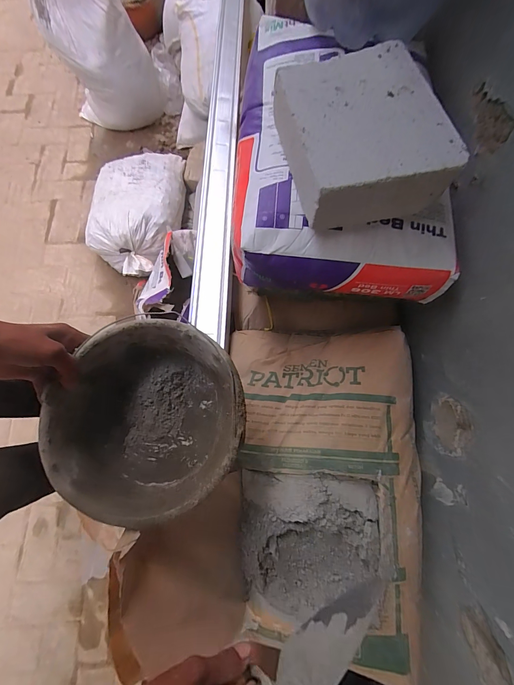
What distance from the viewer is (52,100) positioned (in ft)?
4.76

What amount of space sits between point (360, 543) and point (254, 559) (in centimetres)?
16.3

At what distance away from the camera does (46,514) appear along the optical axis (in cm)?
94.3

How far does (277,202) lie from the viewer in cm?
45.9

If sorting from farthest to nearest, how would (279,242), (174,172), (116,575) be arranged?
(174,172), (279,242), (116,575)

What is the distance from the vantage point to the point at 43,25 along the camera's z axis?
1.05m

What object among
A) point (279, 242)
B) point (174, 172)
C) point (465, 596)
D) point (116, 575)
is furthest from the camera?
point (174, 172)

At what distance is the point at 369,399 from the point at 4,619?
3.869 ft

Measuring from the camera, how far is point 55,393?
383 mm

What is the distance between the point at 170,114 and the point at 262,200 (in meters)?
1.27

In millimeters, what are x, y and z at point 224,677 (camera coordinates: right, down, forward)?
(-31, 317, 292)

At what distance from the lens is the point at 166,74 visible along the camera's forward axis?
48.37 inches

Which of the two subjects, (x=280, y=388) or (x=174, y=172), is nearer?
(x=280, y=388)

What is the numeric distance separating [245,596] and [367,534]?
22.0 cm

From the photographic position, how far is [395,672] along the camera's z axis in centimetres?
43.7

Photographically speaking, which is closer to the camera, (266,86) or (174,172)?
(266,86)

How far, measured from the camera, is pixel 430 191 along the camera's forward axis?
0.39m

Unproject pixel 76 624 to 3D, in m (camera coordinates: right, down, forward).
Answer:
(-0.509, 0.792, 0.868)

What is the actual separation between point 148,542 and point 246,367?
31.8 cm

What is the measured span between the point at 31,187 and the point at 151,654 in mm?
1596

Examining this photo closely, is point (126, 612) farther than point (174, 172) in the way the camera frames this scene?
No

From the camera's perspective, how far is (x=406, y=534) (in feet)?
1.53

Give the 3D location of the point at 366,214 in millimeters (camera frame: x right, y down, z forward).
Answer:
(151, -176, 425)
